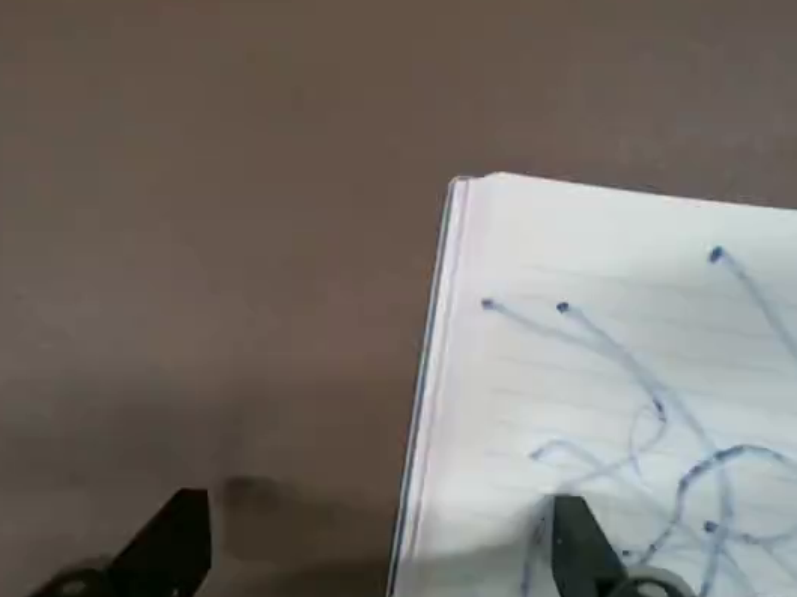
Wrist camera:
left or right the notebook	right
the notebook height off gripper centerline, wrist view	up 4.0 cm
